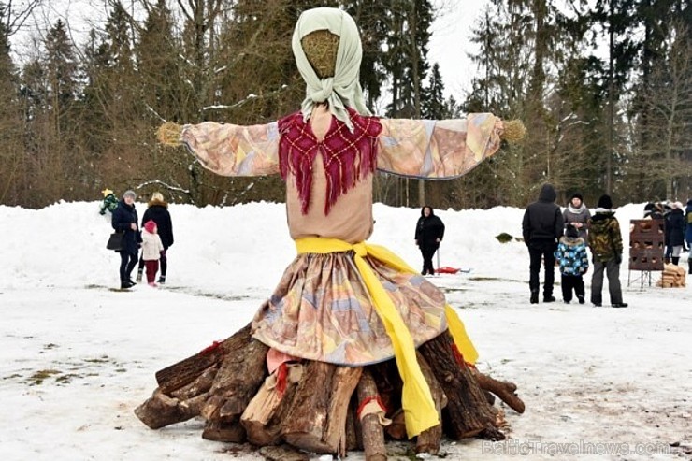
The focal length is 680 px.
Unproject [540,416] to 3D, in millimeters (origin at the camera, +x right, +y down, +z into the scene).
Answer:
(1264, 1206, 4391)

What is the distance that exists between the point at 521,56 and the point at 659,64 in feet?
23.4

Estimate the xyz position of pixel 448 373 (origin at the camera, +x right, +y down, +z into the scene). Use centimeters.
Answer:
(60, 84, 397)

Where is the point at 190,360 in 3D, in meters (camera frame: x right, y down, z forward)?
(-1.02, 0.85, 4.43)

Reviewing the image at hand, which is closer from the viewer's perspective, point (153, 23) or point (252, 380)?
point (252, 380)

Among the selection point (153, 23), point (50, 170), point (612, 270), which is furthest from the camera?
point (50, 170)

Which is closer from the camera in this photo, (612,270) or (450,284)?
(612,270)

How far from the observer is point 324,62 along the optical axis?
13.7 feet

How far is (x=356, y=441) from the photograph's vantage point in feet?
12.2

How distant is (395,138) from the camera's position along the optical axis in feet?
14.0

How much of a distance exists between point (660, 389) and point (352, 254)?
9.08 ft

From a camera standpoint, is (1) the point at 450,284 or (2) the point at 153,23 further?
(2) the point at 153,23

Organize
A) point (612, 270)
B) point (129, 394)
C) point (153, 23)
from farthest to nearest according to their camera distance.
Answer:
point (153, 23) → point (612, 270) → point (129, 394)

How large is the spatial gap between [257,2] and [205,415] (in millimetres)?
18787

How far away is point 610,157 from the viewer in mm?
30531

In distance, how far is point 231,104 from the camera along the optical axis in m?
21.8

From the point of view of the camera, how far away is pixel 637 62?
31.7m

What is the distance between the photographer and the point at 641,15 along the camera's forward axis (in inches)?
1222

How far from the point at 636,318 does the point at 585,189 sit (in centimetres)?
2652

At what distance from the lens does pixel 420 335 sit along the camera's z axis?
154 inches

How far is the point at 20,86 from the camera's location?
35062 millimetres

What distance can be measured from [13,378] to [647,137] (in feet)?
106

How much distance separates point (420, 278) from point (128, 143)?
1850 centimetres
